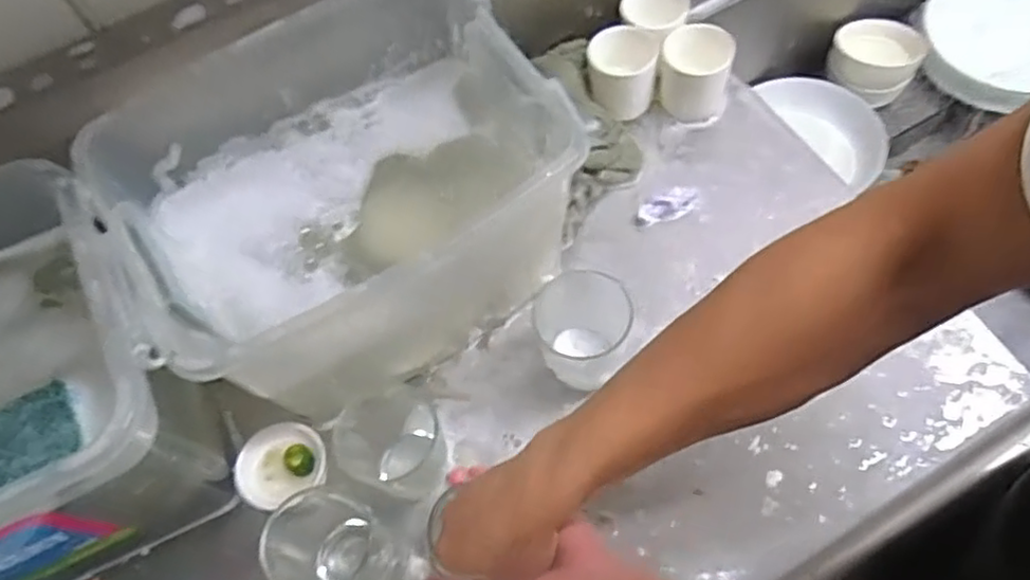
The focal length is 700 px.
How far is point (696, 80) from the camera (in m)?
0.657
